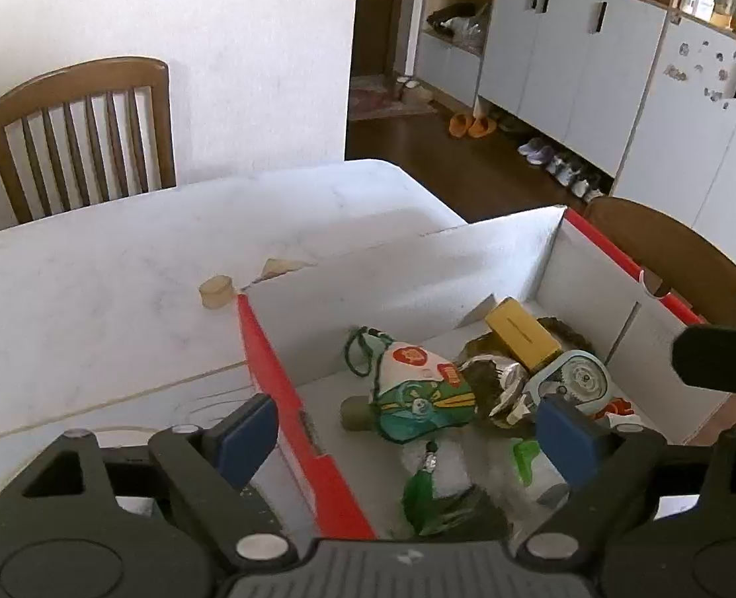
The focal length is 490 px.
the yellow block at (522, 335) further from lens than the wooden chair at (81, 132)
=> no
So how far away from us is the spot at pixel (244, 126) in this picture? In centimetres, please.
=> 124.4 cm
Is the pale blue tape dispenser at (575, 381) in front of the spot at pixel (502, 148), as seen from the camera?
=> yes
Tell me how far into the scene the spot at pixel (126, 236) sits, measured from the camera. In centimetres, please.
=> 48.8 cm
Out of the spot at pixel (639, 43) and the spot at pixel (525, 207), which is closer in?
=> the spot at pixel (639, 43)
